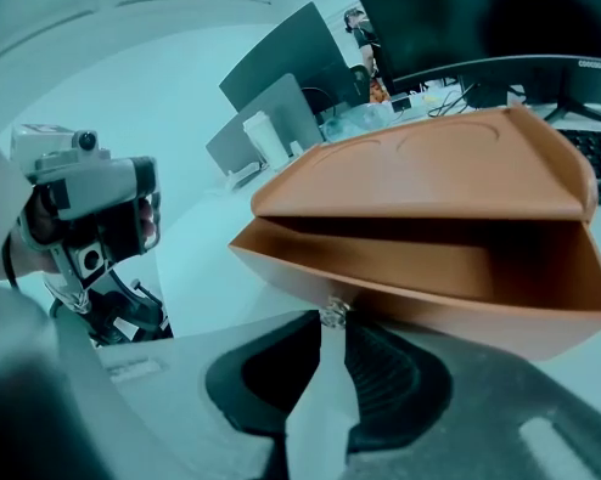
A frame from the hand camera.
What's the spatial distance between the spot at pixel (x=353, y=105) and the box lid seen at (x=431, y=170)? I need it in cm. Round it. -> 66
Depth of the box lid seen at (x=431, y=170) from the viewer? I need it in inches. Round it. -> 3
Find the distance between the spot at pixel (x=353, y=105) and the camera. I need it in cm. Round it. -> 56
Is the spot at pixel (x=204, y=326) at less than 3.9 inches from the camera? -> No.
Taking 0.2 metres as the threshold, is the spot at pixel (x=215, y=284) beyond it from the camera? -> Yes.
